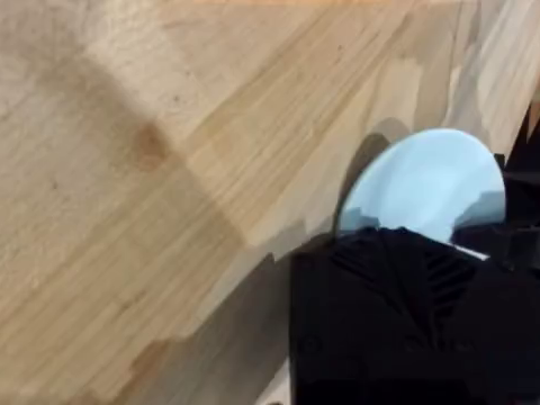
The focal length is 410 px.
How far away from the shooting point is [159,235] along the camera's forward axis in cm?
11.5

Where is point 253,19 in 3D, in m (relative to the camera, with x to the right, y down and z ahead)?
(-0.005, -0.057, 0.128)

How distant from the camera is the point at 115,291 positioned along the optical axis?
107 mm

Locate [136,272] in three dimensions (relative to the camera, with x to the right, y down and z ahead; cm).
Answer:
(-3.6, 1.9, 11.1)

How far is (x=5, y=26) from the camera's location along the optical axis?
0.078 metres

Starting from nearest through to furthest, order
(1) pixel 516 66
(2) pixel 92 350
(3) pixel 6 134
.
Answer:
(3) pixel 6 134
(2) pixel 92 350
(1) pixel 516 66

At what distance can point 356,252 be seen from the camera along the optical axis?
0.554ft

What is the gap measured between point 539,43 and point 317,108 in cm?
57.3

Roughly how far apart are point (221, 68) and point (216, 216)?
0.045 meters

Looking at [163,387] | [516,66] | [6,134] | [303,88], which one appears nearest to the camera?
[6,134]

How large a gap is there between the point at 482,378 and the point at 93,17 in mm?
125

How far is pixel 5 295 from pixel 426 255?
0.144m

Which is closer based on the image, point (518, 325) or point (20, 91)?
point (20, 91)

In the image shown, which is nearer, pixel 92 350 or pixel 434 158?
pixel 92 350

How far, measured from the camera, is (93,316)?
0.104m

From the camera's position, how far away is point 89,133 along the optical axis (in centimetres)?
9.4

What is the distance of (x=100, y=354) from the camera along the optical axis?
10.7cm

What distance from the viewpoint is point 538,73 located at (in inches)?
24.14

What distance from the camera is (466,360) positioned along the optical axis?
0.351 feet

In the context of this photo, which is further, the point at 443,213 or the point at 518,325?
the point at 443,213

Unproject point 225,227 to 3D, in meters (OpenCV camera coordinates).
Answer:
(-0.015, 0.008, 0.135)

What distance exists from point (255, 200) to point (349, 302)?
0.158ft

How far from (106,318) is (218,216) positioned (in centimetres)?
4.4
